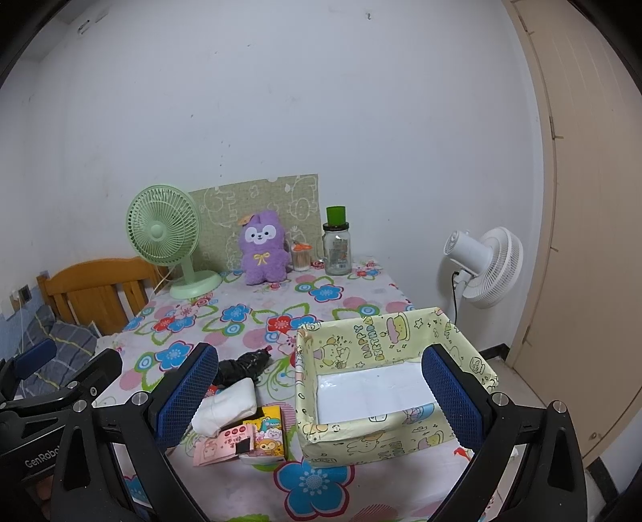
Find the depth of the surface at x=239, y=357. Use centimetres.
It's 37.1 centimetres away.
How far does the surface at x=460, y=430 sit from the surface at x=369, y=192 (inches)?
It's about 30.2 inches.
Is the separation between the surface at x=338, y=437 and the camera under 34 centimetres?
Yes
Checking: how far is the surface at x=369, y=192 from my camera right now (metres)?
0.754 metres from the camera.
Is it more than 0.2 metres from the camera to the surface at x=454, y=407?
No
